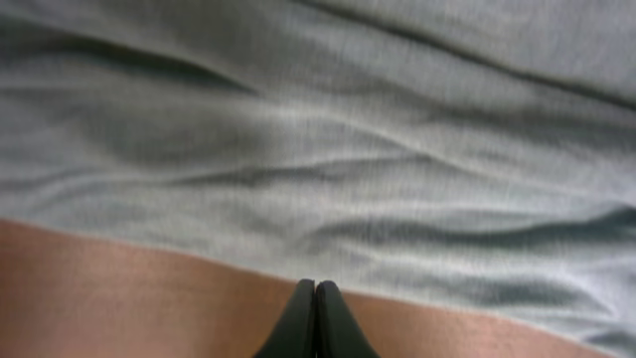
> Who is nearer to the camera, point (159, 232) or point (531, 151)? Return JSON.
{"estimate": "point (531, 151)"}
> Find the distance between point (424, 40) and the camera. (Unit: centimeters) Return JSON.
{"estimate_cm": 10.6}
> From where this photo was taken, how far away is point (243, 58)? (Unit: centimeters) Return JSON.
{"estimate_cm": 11.3}
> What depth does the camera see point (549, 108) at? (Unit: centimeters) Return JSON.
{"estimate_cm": 11.2}
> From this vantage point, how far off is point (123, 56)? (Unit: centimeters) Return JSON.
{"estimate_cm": 11.6}
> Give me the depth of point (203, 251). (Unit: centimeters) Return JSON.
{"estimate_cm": 15.3}
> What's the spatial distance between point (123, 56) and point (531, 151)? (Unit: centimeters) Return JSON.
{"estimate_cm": 15.3}
